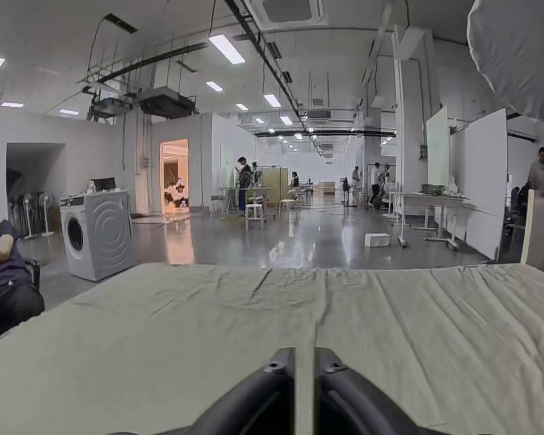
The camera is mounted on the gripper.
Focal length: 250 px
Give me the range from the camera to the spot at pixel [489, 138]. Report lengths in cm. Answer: 220.0 cm
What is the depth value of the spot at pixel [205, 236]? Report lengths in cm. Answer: 435.6 cm
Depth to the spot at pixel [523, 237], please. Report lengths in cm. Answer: 224.6 cm
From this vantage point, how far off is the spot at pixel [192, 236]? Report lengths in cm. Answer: 448.1 cm
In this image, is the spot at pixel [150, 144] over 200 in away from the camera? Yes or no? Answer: yes
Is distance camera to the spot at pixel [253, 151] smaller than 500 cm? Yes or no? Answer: no
